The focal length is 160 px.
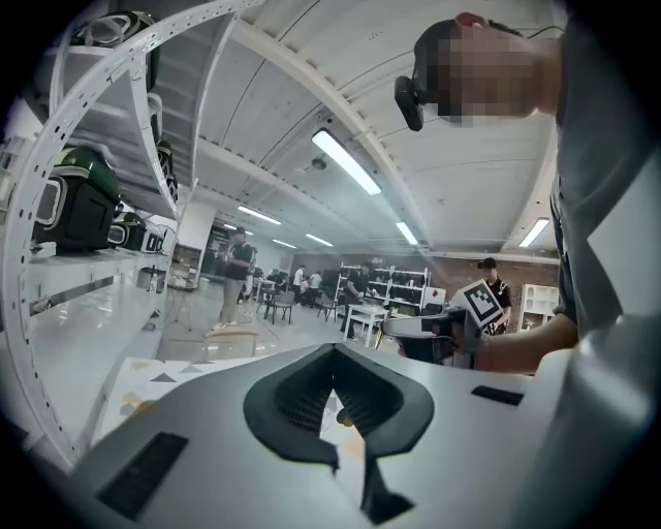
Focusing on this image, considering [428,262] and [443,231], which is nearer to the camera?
[443,231]

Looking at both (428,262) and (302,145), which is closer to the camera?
(302,145)

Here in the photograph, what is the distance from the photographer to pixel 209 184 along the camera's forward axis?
3.185 metres

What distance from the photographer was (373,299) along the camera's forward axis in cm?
440.5

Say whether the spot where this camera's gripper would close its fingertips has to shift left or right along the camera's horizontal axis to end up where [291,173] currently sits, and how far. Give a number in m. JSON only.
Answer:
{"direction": "left", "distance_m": 0.706}

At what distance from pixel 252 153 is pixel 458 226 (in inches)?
172.52

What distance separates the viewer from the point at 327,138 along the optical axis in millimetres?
1357

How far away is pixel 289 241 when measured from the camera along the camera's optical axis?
191.55 inches

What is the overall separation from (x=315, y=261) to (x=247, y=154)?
3425mm

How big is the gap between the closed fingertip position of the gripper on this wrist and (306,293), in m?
4.694

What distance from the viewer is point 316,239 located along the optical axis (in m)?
4.762

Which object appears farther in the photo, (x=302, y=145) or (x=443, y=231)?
(x=443, y=231)

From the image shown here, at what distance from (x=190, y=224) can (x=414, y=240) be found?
6038 millimetres

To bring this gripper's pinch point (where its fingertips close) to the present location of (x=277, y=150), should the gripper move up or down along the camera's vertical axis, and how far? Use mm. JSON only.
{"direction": "up", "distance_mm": 1835}

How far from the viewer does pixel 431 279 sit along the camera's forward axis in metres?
3.783

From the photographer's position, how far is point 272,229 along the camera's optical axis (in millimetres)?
4746

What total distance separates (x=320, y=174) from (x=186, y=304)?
3.817 metres

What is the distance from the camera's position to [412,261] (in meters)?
4.177

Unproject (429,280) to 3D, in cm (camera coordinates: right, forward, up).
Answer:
(267.4, 377.5, -42.5)

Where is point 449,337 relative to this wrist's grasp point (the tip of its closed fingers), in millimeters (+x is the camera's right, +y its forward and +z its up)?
(166, 72, -52)

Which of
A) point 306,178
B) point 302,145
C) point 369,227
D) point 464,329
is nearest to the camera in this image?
point 464,329

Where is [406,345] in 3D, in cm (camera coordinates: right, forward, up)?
(12.5, 22.3, -13.2)

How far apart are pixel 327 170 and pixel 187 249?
14.663 ft

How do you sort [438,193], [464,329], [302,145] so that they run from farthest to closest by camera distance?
[438,193] → [302,145] → [464,329]

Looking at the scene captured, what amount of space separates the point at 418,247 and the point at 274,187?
4.008 m

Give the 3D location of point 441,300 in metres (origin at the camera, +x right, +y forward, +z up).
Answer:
(2.723, 3.281, -0.864)

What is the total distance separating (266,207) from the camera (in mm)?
4285
